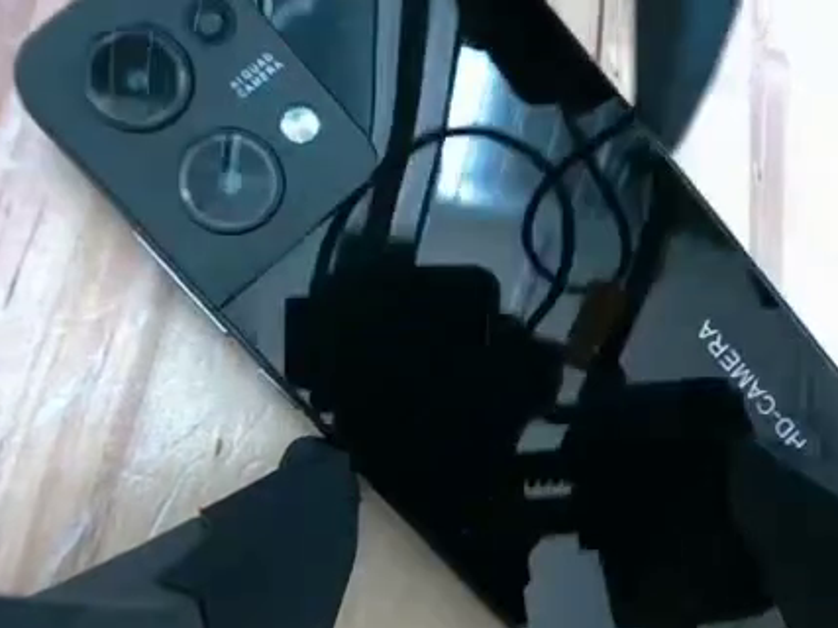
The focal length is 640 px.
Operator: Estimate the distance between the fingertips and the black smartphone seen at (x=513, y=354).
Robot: 2.1 centimetres
